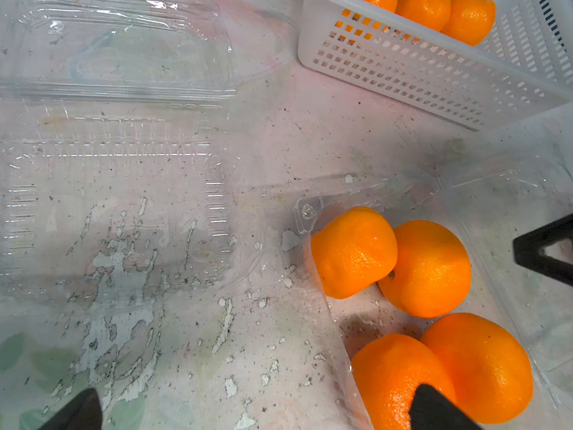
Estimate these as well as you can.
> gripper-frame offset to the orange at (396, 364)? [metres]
0.100 m right / 0.104 m down / 0.091 m forward
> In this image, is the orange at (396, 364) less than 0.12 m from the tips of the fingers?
Nope
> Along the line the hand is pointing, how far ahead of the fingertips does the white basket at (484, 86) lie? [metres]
0.308 m
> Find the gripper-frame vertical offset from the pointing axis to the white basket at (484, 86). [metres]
0.044 m up
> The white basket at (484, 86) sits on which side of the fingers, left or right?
Right
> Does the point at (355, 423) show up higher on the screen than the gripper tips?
Nope
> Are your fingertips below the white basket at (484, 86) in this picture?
Yep
